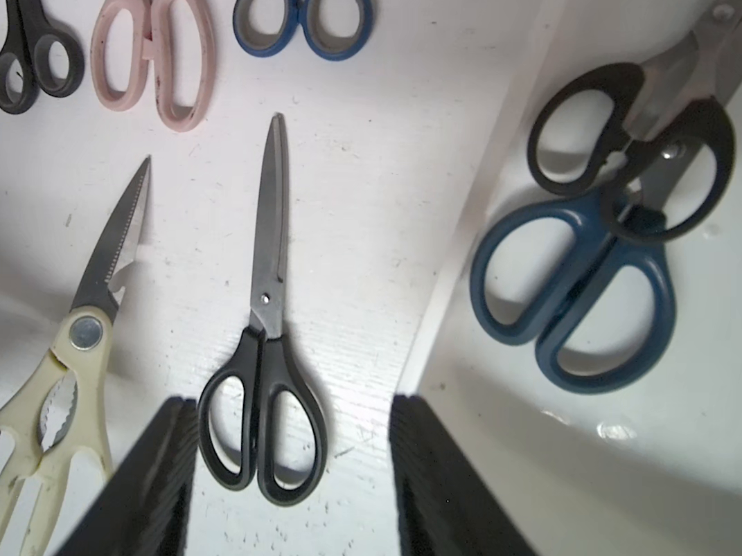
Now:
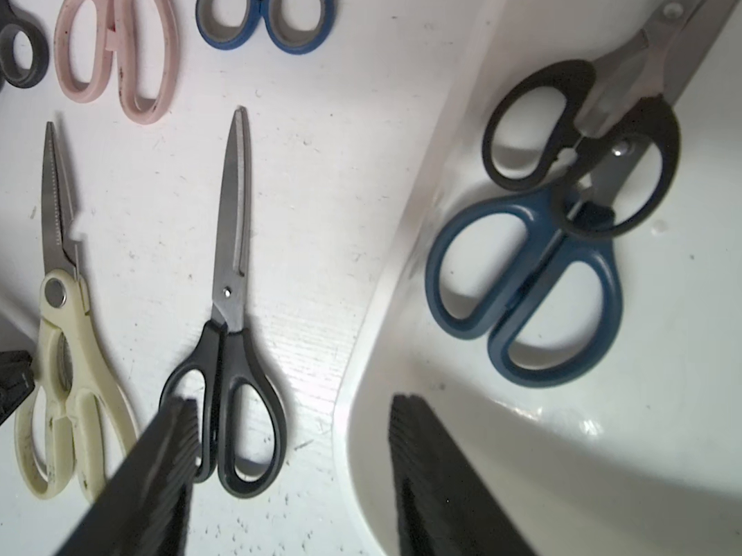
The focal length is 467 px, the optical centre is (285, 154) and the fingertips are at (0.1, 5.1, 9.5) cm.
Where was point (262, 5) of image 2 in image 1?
[299, 12]
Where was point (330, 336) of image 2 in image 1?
[370, 342]
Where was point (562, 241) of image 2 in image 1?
[612, 245]
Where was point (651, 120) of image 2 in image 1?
[703, 122]
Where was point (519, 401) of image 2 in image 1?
[568, 409]
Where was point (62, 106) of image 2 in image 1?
[97, 115]
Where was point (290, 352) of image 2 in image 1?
[329, 359]
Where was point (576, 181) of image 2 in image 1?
[625, 184]
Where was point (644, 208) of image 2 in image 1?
[698, 211]
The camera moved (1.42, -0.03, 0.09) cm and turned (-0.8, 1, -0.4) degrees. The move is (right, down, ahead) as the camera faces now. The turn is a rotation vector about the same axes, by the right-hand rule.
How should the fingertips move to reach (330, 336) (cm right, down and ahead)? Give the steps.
Same point in image 1: (370, 342)
Lens distortion: small
Without the rotation = (370, 342) rotated by (0.8, -1, 0.4) degrees = (360, 334)
Shift in x = 360 - 330 = 30 px
Pixels from centre = 360 - 285 = 75 px
Depth = (focal length * move right - pixels from centre * move ahead) / shift = (467 * 1.42 - 75 * 0.09) / 30 = (663.14 - 6.75) / 30 = 656.39 / 30 = 21.9 cm
Right of the camera ≈ 2.1 cm
Down from the camera ≈ 7.9 cm
From the fingertips = (right, down, depth) - fingertips = (2.1, 7.9, 21.9) - (0.1, 5.1, 9.5) = (2.0, 2.8, 12.4) cm
Between the fingers? no
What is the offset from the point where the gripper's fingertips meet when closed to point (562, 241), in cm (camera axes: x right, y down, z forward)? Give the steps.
Same point in image 1: (612, 245)
Lens distortion: small
Without the rotation = (612, 245) rotated by (0.8, -1, 0.4) degrees = (599, 239)
Shift in x = 599 - 562 = 37 px
Pixels from centre = 599 - 285 = 314 px
Depth = (focal length * move right - pixels from centre * move ahead) / shift = (467 * 1.42 - 314 * 0.09) / 37 = (663.14 - 28.26) / 37 = 634.88 / 37 = 17.2 cm
Right of the camera ≈ 10.2 cm
Down from the camera ≈ 3.0 cm
From the fingertips = (right, down, depth) - fingertips = (10.2, 3.0, 17.2) - (0.1, 5.1, 9.5) = (10.1, -2.1, 7.7) cm
Between the fingers? no
